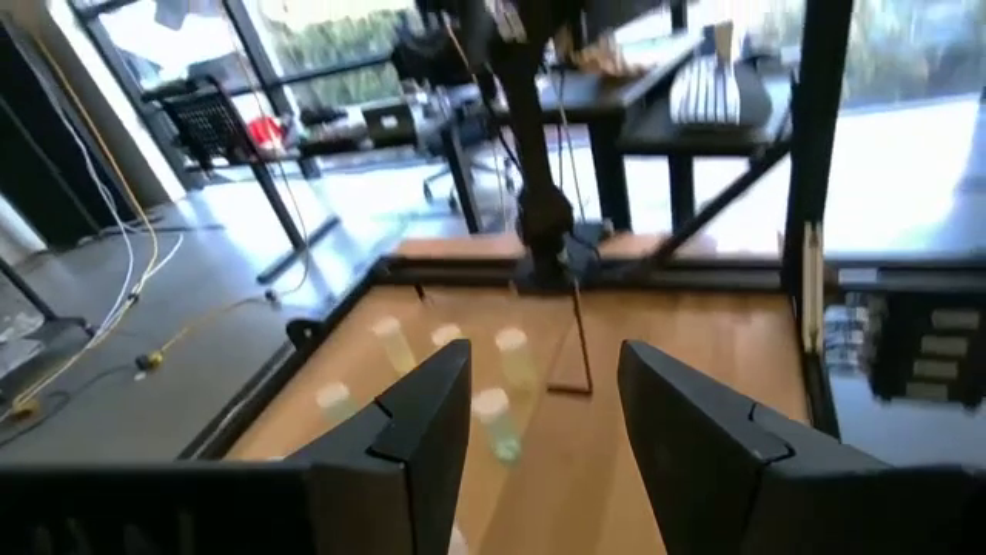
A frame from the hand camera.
How close are the fingertips to the white cap at pixel x=490, y=403, distance-wise in meters? No need to be exact. Just the number.
=> 0.27
